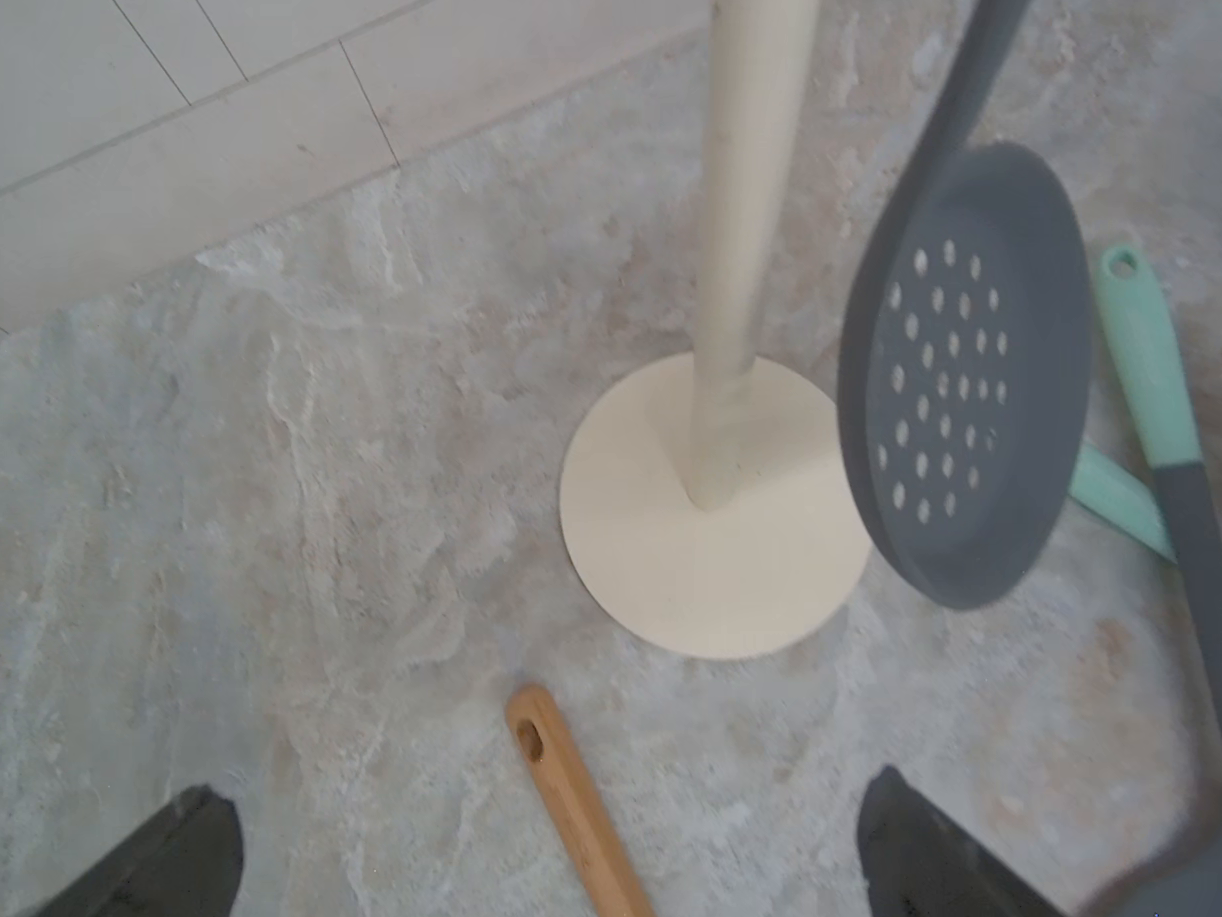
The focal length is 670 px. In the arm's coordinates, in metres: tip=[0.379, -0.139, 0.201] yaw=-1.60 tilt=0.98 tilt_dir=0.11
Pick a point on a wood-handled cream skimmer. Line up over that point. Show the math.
Wood-handled cream skimmer: pixel (582, 799)
Going straight down, the gripper lands at: (651, 814)
Error right in the image ≈ -0.024 m
Error up in the image ≈ 0.005 m
Image right, in the arm's axes = (cos(yaw), sin(yaw)) = (cos(-1.60), sin(-1.60)) = (-0.029, -1.000)
Image up, in the arm's axes = (-sin(yaw), cos(yaw)) = (1.000, -0.029)
Move = error right × image right + error up × image up = -0.024 × (-0.029, -1.000) + 0.005 × (1.000, -0.029) = (0.006, 0.024) m
Target = tip + move = (0.379, -0.139) + (0.006, 0.024) = (0.385, -0.115) m
Length of the move = √(0.006² + 0.024²) = 0.025 m
Lined up to begin with (within 0.02 m)? 0.025 ≥ 0.02, so no
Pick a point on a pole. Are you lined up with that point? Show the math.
Pole: pixel (752, 114)
Going straight down, the gripper lands at: (651, 814)
Error right in the image ≈ 0.042 m
Error up in the image ≈ 0.113 m
Image right, in the arm's axes = (cos(yaw), sin(yaw)) = (cos(-1.60), sin(-1.60)) = (-0.029, -1.000)
Image up, in the arm's axes = (-sin(yaw), cos(yaw)) = (1.000, -0.029)
Move = error right × image right + error up × image up = 0.042 × (-0.029, -1.000) + 0.113 × (1.000, -0.029) = (0.112, -0.045) m
Target = tip + move = (0.379, -0.139) + (0.112, -0.045) = (0.491, -0.184) m
Length of the move = √(0.112² + (-0.045)²) = 0.121 m
Lined up (within 0.02 m)? 0.121 ≥ 0.02, so no
